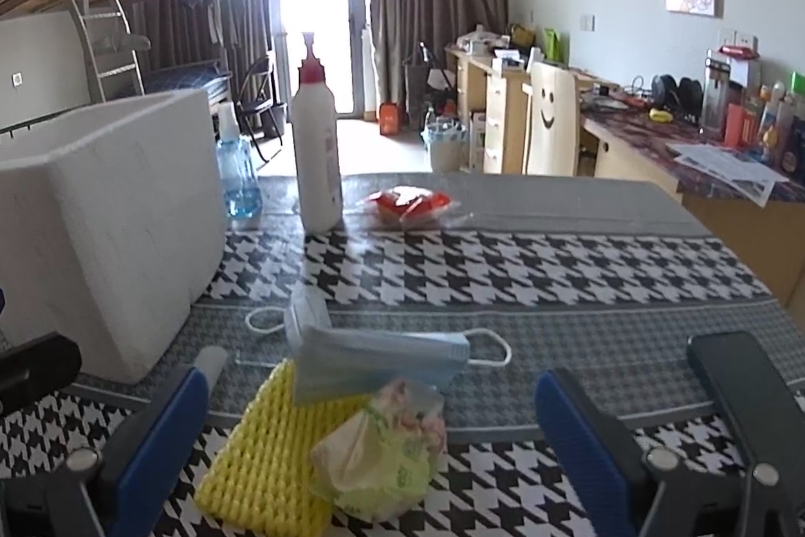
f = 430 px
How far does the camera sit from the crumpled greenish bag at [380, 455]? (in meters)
Around 0.173 m.

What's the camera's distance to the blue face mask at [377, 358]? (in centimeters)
Around 20.3 cm.

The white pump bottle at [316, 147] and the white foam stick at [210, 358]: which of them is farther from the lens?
The white pump bottle.

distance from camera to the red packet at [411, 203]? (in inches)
Around 16.3 in.

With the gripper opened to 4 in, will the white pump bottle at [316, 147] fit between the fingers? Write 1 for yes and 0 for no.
1

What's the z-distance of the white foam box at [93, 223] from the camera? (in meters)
Around 0.195 m.

